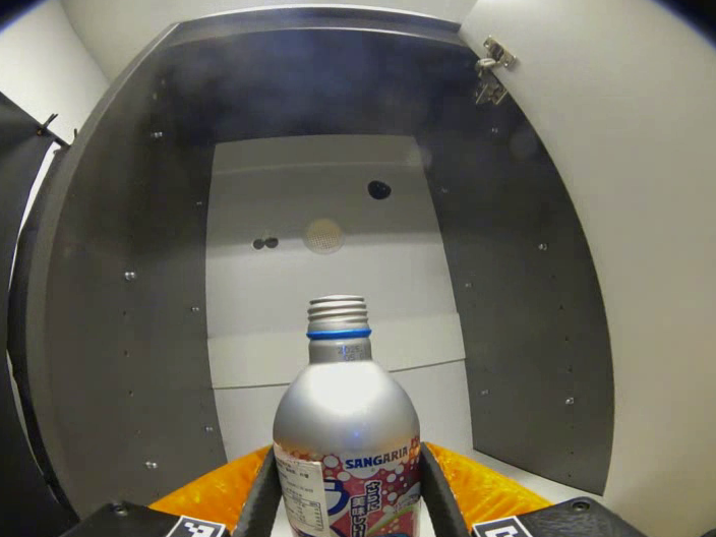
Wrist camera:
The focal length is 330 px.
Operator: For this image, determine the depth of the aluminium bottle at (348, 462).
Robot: Approx. 0.090 metres.
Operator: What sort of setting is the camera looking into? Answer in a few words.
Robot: A grey, cabinet-like enclosure
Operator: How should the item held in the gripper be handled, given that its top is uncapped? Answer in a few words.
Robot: Keep it upright to avoid spills
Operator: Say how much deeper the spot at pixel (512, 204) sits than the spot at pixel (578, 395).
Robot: Approx. 0.089 metres.
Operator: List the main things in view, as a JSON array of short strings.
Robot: ["silver metal bottle", "gripper fingers with orange parts", "dark grey panels", "pale back panel", "metal latch or hinge"]
